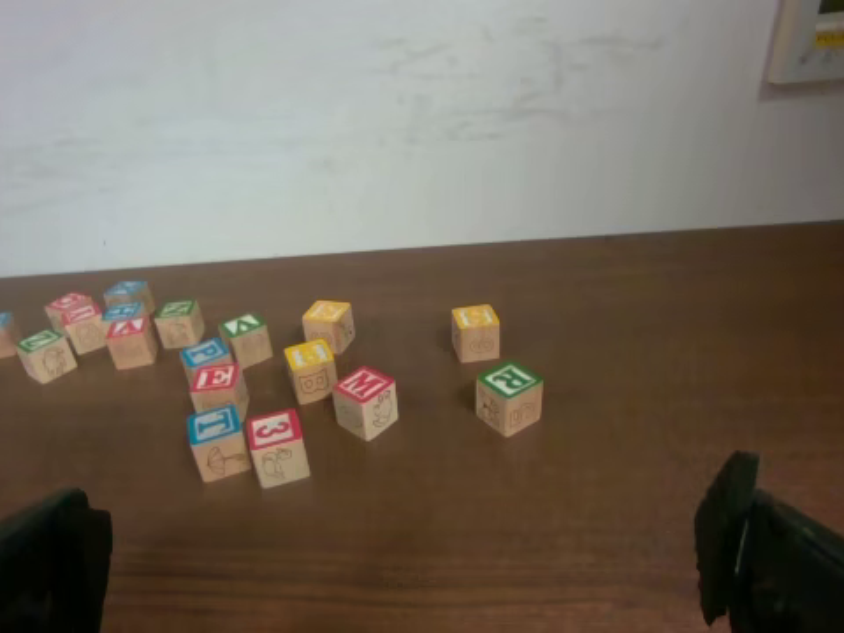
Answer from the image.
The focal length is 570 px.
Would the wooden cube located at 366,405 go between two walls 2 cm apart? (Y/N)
N

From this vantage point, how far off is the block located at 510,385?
Maybe 35.0 cm.

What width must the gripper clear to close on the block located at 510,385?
I'd estimate 4.6 cm.

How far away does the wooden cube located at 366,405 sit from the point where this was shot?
The wooden cube located at 366,405 sits about 35.1 cm away.

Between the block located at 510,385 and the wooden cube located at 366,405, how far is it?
approx 8.9 cm

